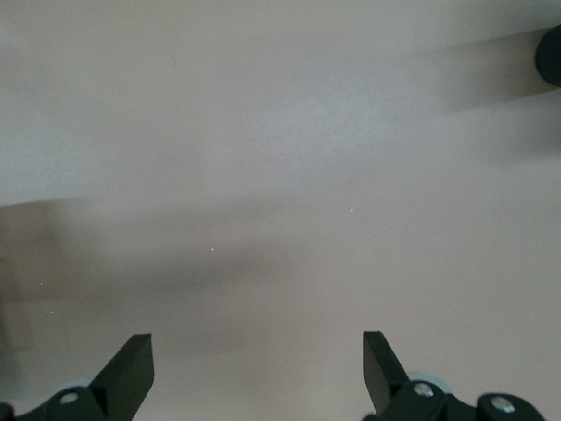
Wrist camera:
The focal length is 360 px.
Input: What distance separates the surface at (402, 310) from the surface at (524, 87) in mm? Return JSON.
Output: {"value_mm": 414}
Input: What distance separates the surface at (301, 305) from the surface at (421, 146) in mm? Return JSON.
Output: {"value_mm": 335}
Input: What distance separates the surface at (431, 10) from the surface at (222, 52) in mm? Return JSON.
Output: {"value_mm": 333}
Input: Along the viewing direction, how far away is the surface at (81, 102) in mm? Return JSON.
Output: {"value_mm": 580}
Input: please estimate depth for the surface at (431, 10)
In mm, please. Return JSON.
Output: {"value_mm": 549}
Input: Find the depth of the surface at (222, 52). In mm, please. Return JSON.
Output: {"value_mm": 565}
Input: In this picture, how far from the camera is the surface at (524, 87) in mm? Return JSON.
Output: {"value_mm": 564}
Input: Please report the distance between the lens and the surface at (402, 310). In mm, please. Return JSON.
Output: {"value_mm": 624}
